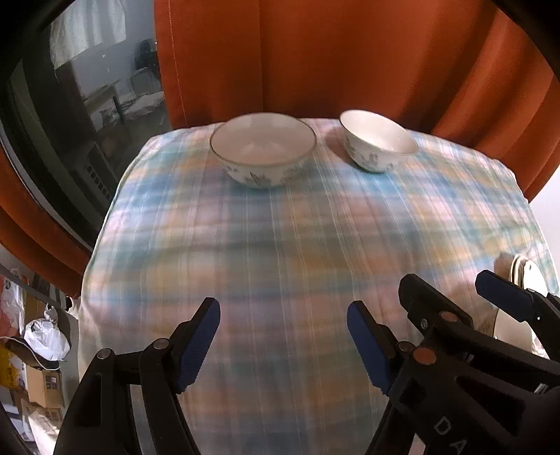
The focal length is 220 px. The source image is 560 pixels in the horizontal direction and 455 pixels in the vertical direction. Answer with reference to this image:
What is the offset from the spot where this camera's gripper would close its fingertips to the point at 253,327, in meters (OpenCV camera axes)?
(-0.027, 0.043, 0.059)

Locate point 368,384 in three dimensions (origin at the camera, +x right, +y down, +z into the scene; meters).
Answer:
(0.083, 0.135, 0.164)

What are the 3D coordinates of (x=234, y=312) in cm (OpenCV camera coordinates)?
(-4.6, 6.5, 19.5)

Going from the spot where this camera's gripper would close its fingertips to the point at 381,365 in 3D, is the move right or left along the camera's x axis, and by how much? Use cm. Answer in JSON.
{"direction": "right", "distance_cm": 3.6}

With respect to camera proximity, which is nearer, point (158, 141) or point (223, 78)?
point (223, 78)

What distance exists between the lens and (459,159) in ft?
1.299

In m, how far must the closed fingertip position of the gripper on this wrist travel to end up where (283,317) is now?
0.074

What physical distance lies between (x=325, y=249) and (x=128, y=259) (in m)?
0.236

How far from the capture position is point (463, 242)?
0.258m

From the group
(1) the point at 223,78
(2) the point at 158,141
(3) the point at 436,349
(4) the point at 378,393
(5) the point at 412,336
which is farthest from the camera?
(2) the point at 158,141

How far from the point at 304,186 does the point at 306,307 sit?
162mm

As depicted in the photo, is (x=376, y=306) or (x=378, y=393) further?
(x=376, y=306)

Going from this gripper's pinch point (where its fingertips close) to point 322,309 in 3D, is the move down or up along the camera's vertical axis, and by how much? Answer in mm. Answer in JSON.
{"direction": "down", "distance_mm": 29}

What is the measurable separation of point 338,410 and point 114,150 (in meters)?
2.117

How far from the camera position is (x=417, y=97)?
0.332m

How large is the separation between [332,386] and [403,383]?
0.478 ft

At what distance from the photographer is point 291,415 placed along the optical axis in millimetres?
148

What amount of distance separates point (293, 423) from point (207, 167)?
339 mm

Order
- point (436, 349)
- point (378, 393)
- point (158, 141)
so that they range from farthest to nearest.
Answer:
point (158, 141), point (378, 393), point (436, 349)

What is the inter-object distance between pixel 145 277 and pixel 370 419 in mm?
280

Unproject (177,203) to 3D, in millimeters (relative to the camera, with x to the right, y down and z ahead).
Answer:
(-140, -54, 259)

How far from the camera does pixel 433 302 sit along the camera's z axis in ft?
0.251

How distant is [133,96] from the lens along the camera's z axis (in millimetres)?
1372

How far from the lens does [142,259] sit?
21.4 cm

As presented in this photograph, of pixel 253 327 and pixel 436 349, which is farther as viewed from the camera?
pixel 253 327

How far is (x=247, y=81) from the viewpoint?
295 mm

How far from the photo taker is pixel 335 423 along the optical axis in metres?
0.144
